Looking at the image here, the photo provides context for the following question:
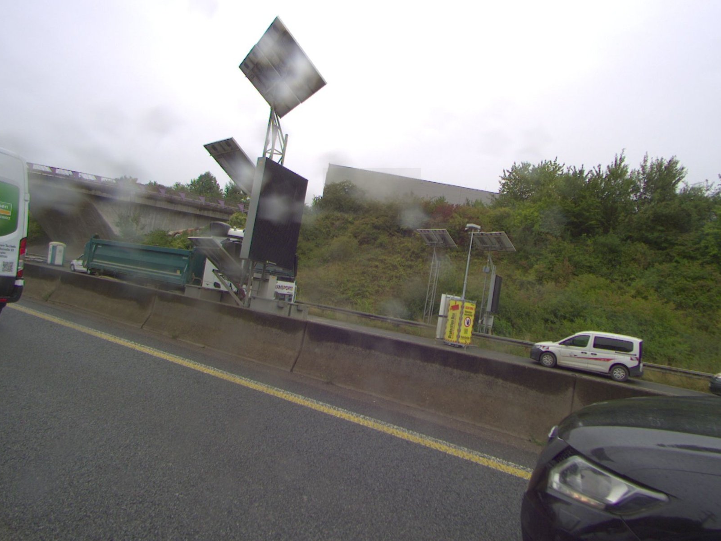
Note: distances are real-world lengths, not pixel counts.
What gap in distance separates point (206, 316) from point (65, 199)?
57607mm

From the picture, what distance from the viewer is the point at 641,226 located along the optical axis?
3023 cm

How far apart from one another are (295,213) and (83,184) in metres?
51.7

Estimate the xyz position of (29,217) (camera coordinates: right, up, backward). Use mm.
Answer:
(-5285, 817, -7381)

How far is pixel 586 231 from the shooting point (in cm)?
3378

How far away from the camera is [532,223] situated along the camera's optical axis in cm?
3474

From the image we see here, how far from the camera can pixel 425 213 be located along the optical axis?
43097 mm

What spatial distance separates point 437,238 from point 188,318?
839 inches

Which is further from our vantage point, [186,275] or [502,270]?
[502,270]

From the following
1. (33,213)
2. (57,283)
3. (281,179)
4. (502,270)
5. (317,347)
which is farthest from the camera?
(502,270)

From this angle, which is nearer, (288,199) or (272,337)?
(272,337)

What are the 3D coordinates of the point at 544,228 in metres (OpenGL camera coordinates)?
(14.07, 3.08, -33.43)

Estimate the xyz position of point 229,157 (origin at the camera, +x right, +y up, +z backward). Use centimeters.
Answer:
(-303, 251, -1049)

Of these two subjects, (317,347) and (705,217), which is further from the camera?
(705,217)

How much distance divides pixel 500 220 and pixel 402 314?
54.8ft

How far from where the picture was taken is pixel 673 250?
1148 inches

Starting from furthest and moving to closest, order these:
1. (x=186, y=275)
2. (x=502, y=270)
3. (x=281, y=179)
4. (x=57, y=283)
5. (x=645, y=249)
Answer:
(x=502, y=270) → (x=645, y=249) → (x=186, y=275) → (x=57, y=283) → (x=281, y=179)

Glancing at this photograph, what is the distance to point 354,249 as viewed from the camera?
40.2 metres

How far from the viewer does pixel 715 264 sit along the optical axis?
87.5 ft

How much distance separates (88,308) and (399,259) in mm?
29804

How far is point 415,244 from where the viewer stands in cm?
3962

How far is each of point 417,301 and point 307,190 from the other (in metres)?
19.2

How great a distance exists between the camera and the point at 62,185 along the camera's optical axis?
51.8 meters
